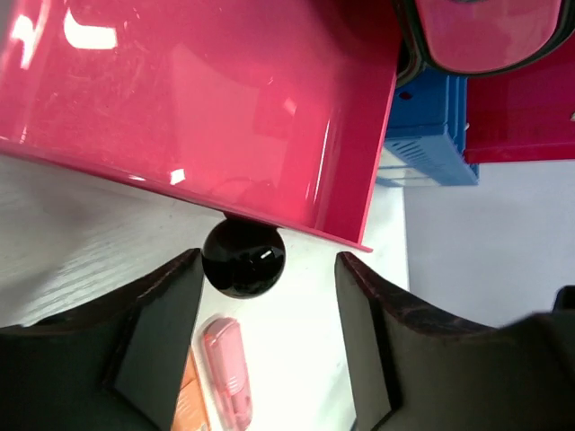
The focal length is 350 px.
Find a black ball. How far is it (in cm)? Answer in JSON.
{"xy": [243, 251], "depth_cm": 13.2}
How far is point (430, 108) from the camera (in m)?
0.234
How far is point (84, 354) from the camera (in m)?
0.062
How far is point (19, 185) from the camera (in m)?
0.136
